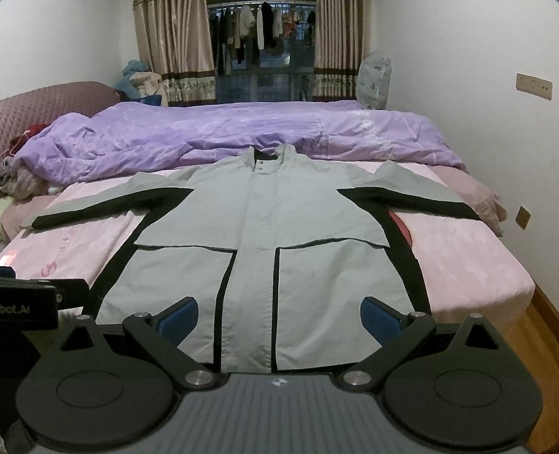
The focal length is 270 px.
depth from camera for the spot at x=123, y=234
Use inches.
It's roughly 20.0 in from the lens.
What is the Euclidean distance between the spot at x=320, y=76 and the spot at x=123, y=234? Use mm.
Best guess: 2610 mm.
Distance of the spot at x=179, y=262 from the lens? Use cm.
42.1 cm or so.
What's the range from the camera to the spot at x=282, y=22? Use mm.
I'd say 2537 mm.
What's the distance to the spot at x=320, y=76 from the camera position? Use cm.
About 244.0 cm from the camera.
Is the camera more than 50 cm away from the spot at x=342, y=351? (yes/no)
no
